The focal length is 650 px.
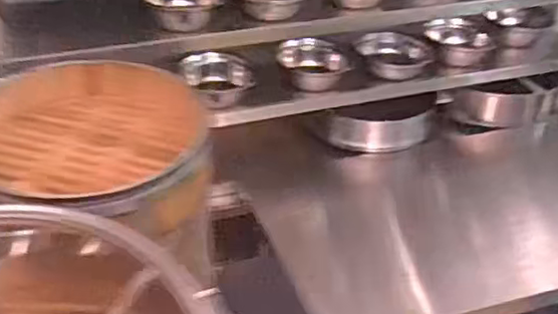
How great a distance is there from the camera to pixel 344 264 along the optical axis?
1505 mm

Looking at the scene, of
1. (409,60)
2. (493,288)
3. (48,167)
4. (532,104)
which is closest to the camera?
(48,167)

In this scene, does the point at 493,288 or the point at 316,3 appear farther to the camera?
the point at 493,288

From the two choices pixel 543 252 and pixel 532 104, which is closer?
pixel 532 104

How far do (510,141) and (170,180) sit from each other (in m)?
1.30

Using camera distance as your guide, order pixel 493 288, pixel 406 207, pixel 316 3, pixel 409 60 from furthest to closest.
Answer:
pixel 493 288 → pixel 406 207 → pixel 409 60 → pixel 316 3

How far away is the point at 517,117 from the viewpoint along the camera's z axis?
1.59 metres

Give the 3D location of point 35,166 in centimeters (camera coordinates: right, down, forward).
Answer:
(-19.9, 0.8, 51.3)

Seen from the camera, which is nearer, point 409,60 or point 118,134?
point 118,134

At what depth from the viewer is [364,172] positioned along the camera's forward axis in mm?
1435

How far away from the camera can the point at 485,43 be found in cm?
137.9

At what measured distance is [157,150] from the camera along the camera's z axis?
22.09 inches

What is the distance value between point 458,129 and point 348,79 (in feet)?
1.38

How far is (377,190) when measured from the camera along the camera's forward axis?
1.47 metres

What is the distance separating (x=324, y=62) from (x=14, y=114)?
2.589 feet

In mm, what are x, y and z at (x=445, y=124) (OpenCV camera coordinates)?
(391, -77, 1580)

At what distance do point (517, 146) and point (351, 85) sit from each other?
1.819 feet

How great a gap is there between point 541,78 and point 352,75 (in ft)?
1.67

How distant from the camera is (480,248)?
1.87 m

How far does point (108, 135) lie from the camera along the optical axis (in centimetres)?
55.7

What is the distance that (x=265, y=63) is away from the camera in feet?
4.74

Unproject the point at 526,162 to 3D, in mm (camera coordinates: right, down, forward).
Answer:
(613, 11, 1684)

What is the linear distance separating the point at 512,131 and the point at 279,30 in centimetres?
73.6
